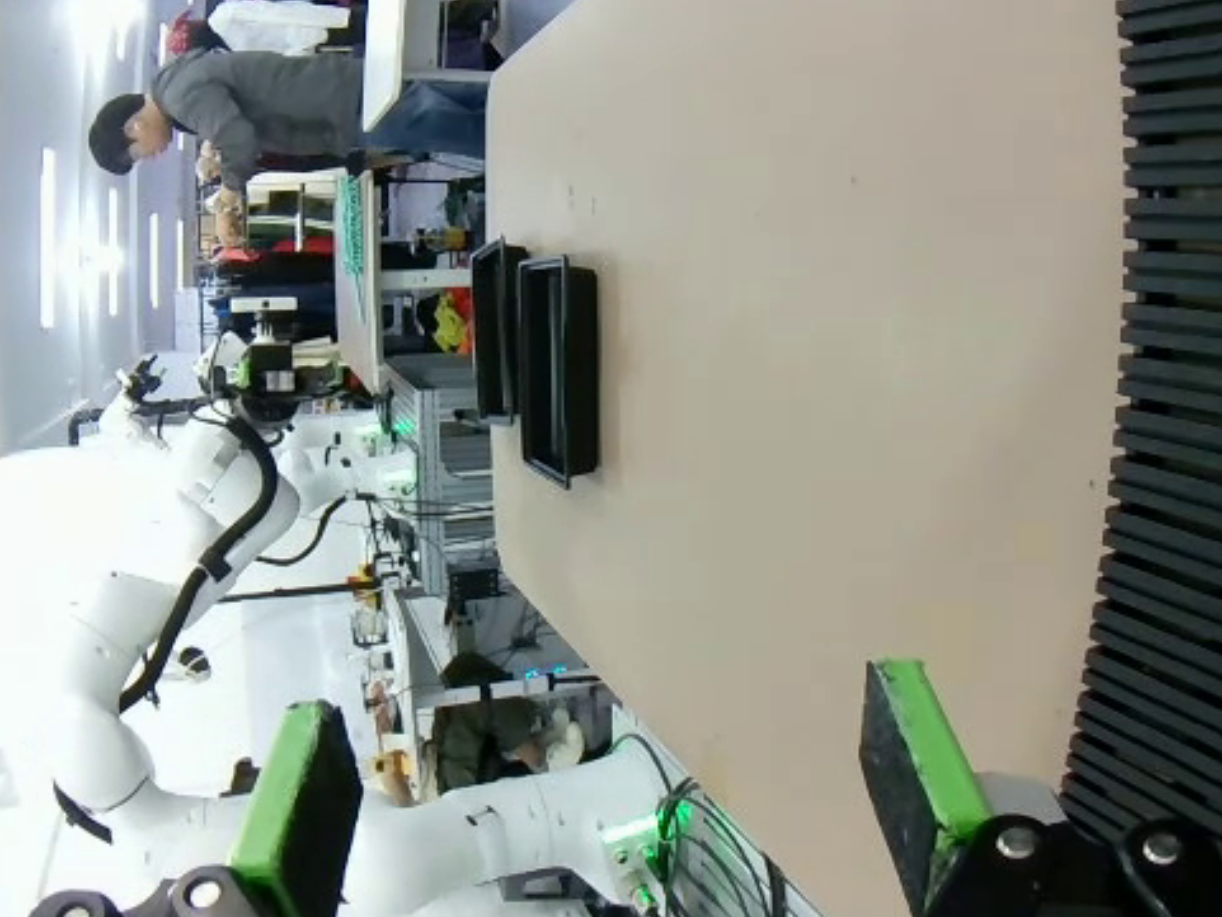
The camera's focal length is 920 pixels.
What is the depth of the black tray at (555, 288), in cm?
79.0
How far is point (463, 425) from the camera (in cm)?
298.7
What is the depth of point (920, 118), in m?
0.360
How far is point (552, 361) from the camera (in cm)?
74.9
